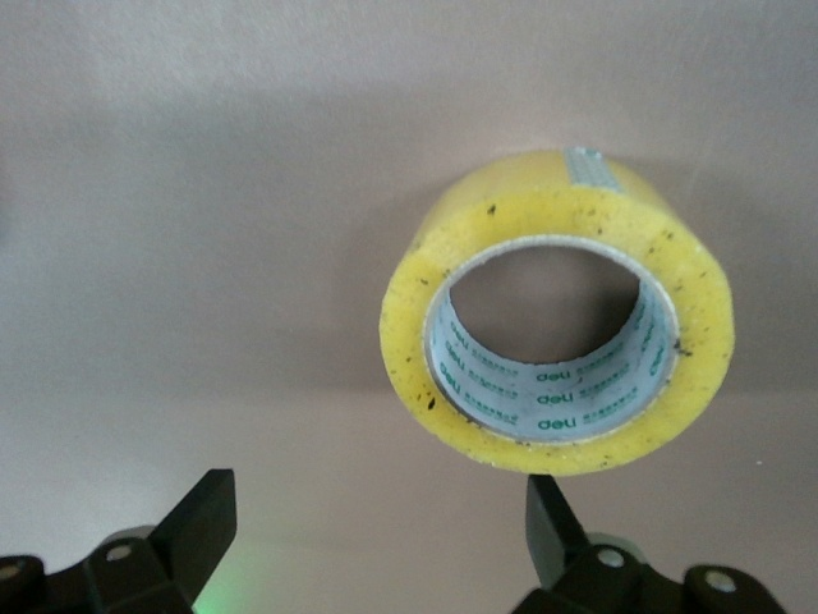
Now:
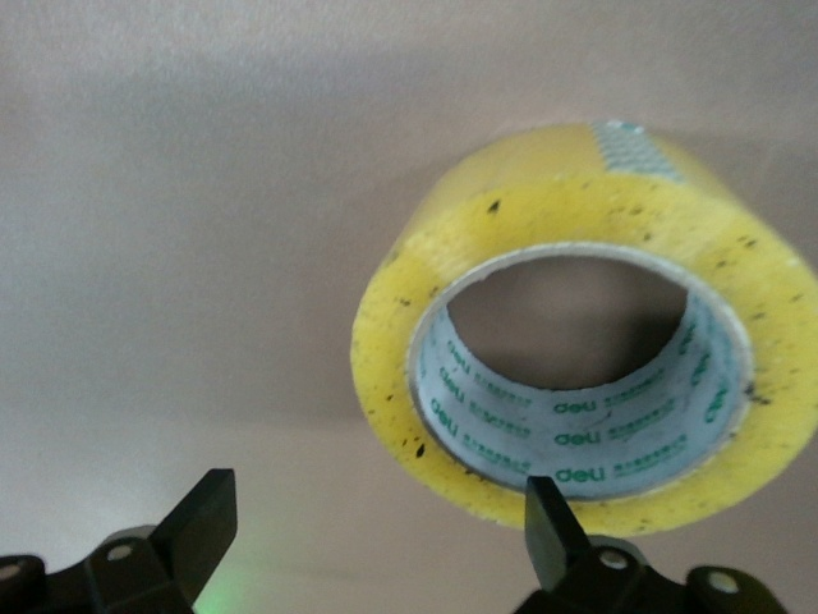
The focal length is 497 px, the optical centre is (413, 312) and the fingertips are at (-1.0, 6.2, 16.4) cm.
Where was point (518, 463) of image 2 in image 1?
[508, 416]
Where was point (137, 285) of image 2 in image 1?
[185, 280]
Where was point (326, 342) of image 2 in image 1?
[348, 325]
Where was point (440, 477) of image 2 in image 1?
[446, 427]
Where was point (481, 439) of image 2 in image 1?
[478, 397]
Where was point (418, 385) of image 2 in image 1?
[431, 350]
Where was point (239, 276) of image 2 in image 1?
[276, 271]
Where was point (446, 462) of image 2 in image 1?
[452, 413]
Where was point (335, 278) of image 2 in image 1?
[358, 269]
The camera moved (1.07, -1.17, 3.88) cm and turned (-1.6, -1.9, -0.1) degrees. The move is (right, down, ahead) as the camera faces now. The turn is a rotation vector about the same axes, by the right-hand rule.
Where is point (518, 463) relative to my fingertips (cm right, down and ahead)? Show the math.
In image 1: (508, 416)
Lens distortion: small
Corrected for the turn = (508, 416) rotated by (1.6, 1.9, 0.1) degrees = (524, 402)
Shift in y = 402 − 463 = -61 px
Pixels from centre = 402 − 312 = 90 px
Depth = (focal length × move down − pixels from centre × move ahead) / shift = (497 × (-1.17) − 90 × 3.88) / (-61) = (-581.49 − 349.2) / (-61) = -930.69 / (-61) = 15.3 cm
Right of the camera = (x − centre x) × depth / focal length = (518 − 413) × 15.3 / 497 = 3.2 cm
Down from the camera = (y − centre y) × depth / focal length = (463 − 312) × 15.3 / 497 = 4.6 cm
Offset = (right, down, depth) − fingertips = (3.2, 4.6, 15.3) − (-1.0, 6.2, 16.4) = (4.2, -1.6, -1.1) cm
Between the fingers? maybe
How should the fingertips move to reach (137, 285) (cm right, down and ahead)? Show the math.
In image 1: (185, 280)
Lens distortion: small
Corrected for the turn = (185, 280) rotated by (1.6, 1.9, 0.1) degrees = (204, 266)
Shift in x = 204 − 137 = 67 px
Pixels from centre = 204 − 413 = -209 px
Depth = (focal length × move right − pixels from centre × move ahead) / shift = (497 × 1.07 − (-209) × 3.88) / 67 = (531.79 − (-810.92)) / 67 = 1342.71 / 67 = 20.0 cm
Right of the camera = (x − centre x) × depth / focal length = (137 − 413) × 20.0 / 497 = -11.1 cm
Down from the camera = (y − centre y) × depth / focal length = (285 − 312) × 20.0 / 497 = -1.1 cm
Offset = (right, down, depth) − fingertips = (-11.1, -1.1, 20.0) − (-1.0, 6.2, 16.4) = (-10.1, -7.3, 3.6) cm
Between the fingers? no
